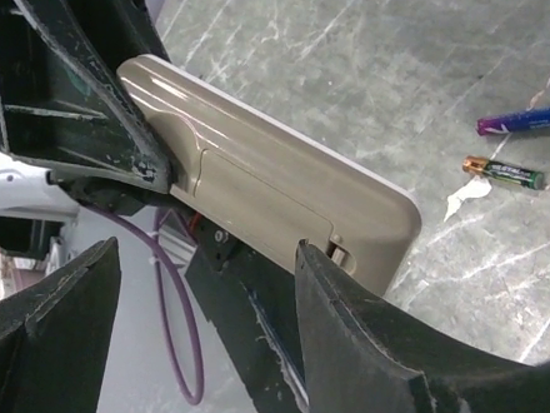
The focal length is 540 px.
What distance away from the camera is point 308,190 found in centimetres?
17.9

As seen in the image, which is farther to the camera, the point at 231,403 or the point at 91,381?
the point at 231,403

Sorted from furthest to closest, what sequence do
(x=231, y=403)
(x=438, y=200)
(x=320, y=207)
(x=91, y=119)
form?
1. (x=231, y=403)
2. (x=438, y=200)
3. (x=91, y=119)
4. (x=320, y=207)

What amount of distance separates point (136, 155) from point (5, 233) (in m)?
0.809

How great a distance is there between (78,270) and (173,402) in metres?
0.471

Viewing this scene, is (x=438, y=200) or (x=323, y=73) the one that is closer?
(x=438, y=200)

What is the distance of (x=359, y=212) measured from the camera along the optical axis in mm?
173

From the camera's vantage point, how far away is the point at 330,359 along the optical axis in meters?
0.097

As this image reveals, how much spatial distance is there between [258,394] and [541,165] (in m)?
0.273

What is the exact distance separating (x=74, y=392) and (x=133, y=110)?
0.124 m

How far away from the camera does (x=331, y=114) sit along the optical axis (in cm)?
42.3

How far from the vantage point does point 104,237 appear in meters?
0.731

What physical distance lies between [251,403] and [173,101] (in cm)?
31.9

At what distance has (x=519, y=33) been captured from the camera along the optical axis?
316mm

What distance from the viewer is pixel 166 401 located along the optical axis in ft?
1.810

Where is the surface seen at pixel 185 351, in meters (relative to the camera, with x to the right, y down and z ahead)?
(-0.089, 0.142, 0.534)

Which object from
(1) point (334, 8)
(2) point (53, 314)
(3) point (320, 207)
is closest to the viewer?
(2) point (53, 314)

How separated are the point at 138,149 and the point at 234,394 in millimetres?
320

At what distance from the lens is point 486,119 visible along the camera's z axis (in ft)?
1.034

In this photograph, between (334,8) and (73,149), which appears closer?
(73,149)

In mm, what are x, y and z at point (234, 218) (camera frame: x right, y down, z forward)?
(-15, 4, 199)

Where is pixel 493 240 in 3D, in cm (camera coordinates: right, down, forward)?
(12.0, 1.9, 31.4)

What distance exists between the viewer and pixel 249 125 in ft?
0.615
